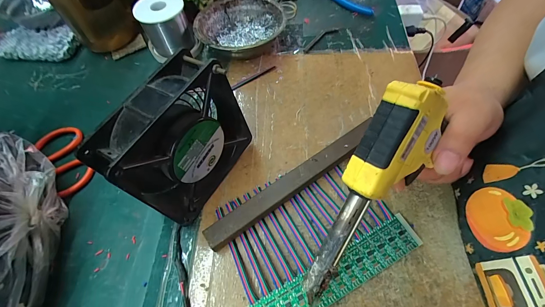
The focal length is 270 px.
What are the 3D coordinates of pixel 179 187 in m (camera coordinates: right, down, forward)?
(-0.083, 0.030, 0.250)

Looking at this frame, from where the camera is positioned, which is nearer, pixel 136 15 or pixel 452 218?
pixel 452 218

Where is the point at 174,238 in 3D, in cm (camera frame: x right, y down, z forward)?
(-9.6, 8.4, 27.7)

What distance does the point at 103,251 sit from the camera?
0.276m

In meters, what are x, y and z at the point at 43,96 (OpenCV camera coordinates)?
(-0.318, -0.079, 0.395)

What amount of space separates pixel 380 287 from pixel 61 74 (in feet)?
1.636

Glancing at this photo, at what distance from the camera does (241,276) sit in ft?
0.809

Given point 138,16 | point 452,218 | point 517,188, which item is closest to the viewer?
point 517,188

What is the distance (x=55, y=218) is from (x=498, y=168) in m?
0.407

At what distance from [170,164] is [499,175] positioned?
0.868ft

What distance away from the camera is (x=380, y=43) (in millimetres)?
397

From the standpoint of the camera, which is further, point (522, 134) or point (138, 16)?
point (138, 16)

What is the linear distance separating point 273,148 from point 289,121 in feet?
0.143

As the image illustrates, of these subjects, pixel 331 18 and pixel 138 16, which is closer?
pixel 138 16

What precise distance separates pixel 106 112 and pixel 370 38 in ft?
1.259

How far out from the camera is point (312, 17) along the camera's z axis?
1.432ft

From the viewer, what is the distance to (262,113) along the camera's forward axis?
0.345 m

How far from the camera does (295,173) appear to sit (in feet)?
0.922

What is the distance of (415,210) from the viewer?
0.876 feet

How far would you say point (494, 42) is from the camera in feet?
0.929

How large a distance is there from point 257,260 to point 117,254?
13.8 centimetres

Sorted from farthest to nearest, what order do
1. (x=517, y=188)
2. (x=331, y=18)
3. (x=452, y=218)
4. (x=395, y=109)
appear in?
(x=331, y=18) > (x=452, y=218) > (x=517, y=188) > (x=395, y=109)

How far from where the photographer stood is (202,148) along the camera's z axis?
0.246 meters
